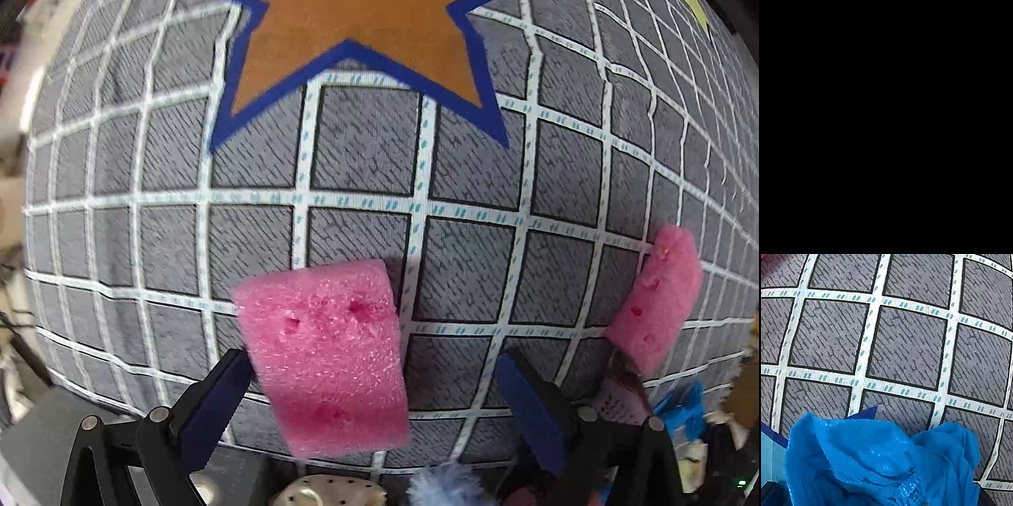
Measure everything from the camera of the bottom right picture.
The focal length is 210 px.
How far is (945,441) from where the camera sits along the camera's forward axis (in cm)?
8.1

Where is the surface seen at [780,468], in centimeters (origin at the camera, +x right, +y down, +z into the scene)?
(-5.1, 4.1, 8.7)

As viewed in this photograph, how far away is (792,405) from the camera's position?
0.089 meters

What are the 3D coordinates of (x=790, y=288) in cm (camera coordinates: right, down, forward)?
(-4.6, -4.7, 9.1)

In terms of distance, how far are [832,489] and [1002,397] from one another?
0.090 m

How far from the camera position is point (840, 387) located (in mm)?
90

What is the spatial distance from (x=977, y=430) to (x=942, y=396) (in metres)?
0.024

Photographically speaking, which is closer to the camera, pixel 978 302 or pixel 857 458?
pixel 857 458

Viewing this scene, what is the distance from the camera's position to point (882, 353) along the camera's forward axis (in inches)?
3.60

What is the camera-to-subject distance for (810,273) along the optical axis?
91 mm

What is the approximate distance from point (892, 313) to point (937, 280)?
0.095ft

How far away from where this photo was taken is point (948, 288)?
9.4 cm

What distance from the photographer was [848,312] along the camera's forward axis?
0.300 feet

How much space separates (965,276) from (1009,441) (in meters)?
0.085

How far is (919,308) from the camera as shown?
0.305ft

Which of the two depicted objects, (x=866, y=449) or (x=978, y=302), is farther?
(x=978, y=302)

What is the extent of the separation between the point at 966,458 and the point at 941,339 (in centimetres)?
5.3

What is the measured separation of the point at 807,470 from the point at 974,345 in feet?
0.301

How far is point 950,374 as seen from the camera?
0.093 m

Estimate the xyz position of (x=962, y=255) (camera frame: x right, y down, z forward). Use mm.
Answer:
(40, -69, 96)
